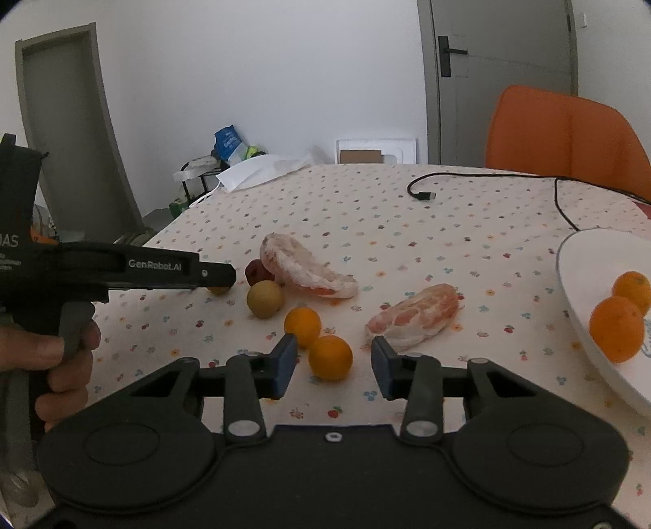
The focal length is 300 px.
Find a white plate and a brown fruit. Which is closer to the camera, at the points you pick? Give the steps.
White plate: pixel (590, 258), depth ≈ 17.7 cm
Brown fruit: pixel (265, 298), depth ≈ 20.5 cm
Comparison: 17.7 < 20.5
Closer to the camera: white plate
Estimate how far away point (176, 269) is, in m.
0.151
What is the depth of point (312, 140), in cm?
168.9
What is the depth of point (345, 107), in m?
1.518
